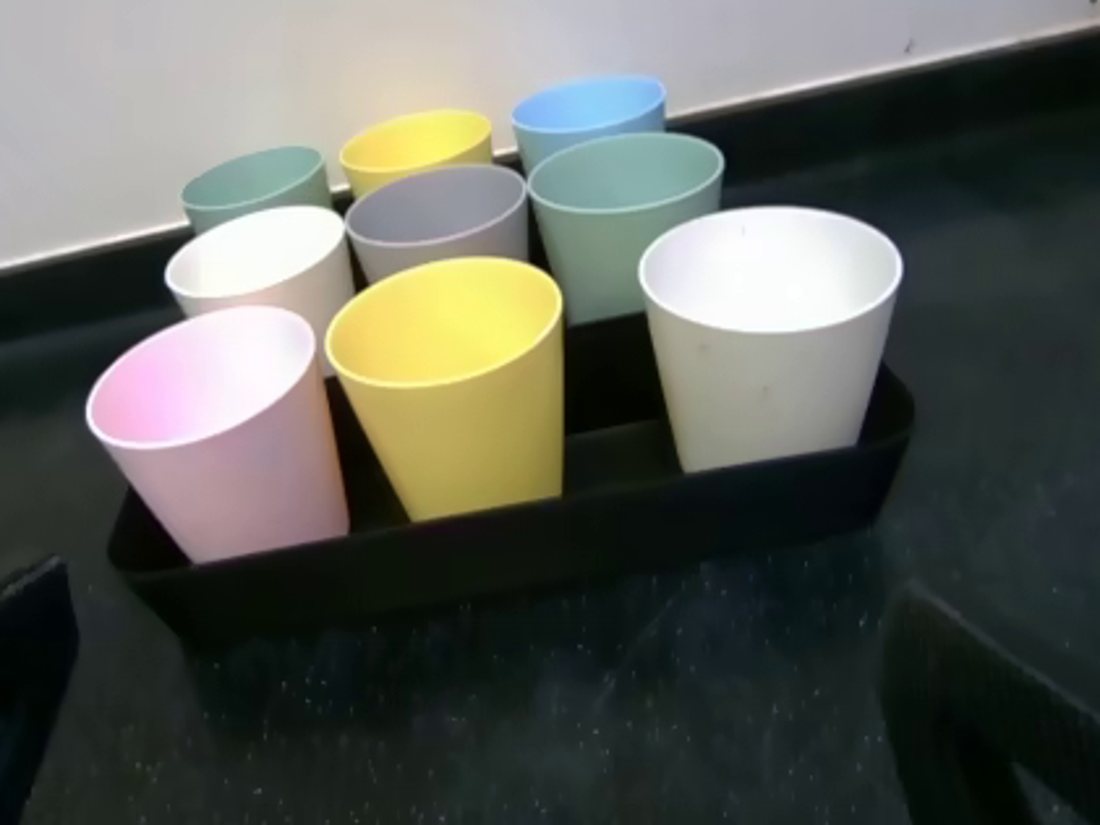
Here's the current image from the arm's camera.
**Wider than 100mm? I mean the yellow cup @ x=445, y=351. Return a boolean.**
false

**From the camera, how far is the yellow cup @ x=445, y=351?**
about 312mm

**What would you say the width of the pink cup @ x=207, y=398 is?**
about 66mm

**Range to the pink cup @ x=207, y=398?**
about 303mm

